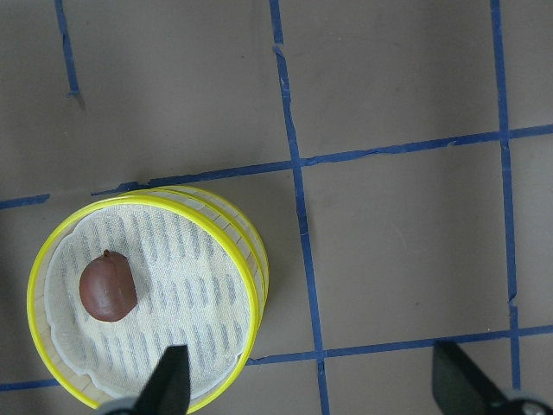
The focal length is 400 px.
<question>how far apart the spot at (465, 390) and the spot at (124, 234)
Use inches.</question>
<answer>13.9 in</answer>
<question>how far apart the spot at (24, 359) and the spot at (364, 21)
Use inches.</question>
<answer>23.4 in</answer>
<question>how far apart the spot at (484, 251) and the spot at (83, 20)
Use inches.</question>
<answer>21.2 in</answer>
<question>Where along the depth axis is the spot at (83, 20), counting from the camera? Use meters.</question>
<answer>0.458 m</answer>
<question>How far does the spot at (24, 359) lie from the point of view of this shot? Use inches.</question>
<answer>20.7 in</answer>
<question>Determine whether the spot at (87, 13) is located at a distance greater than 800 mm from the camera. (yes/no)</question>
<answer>No</answer>
